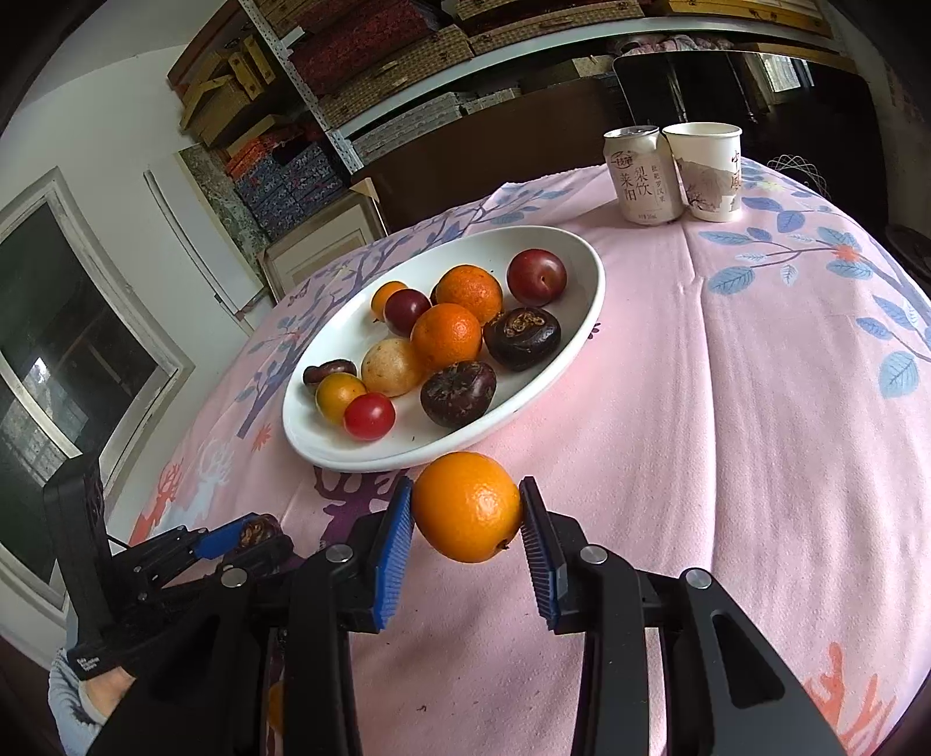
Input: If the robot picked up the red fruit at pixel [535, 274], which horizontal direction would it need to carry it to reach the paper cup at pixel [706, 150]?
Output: right
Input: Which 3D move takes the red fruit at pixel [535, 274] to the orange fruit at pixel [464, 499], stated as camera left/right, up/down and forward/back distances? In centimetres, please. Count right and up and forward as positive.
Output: (-4.5, -11.0, -12.1)
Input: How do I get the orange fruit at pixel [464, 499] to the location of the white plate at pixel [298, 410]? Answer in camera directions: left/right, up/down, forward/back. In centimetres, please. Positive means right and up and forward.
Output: (-12.7, +1.9, +14.9)
